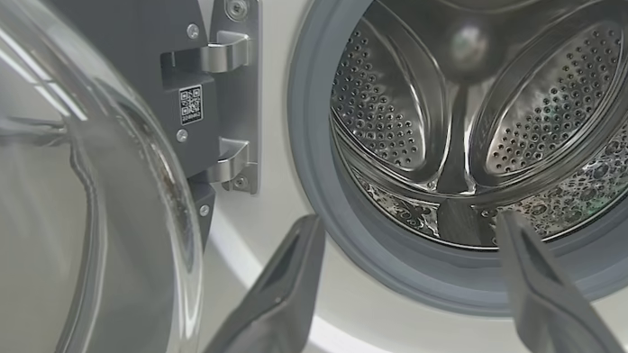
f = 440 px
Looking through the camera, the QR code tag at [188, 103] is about 241 millimeters away.
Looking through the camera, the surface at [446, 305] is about 356 millimeters away.
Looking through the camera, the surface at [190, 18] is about 221 millimeters away.
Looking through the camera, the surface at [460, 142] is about 579 millimeters away.
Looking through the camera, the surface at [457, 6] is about 487 millimeters away.
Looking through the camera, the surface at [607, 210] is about 333 millimeters away.
